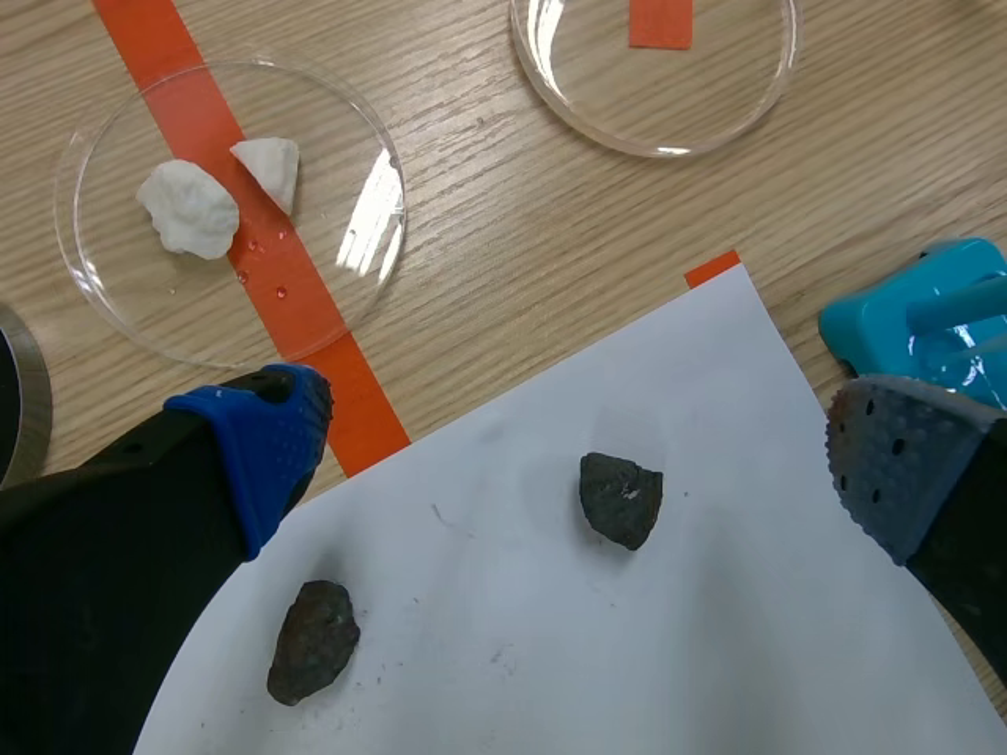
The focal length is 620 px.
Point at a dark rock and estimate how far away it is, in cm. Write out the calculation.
Location: (320, 633)
Opposite edges: (279, 634), (349, 657)
Apparent size = √((349 − 279)² + (657 − 634)²) = 74 px
True size ≈ 1.9 cm
Depth = focal length × true size ÷ apparent size = 620 × 1.9 ÷ 74 = 15.9 cm
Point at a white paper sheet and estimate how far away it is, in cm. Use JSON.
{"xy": [760, 629], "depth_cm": 18.1}
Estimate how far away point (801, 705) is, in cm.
18.0
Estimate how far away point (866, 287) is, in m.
0.197
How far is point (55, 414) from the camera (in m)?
0.163
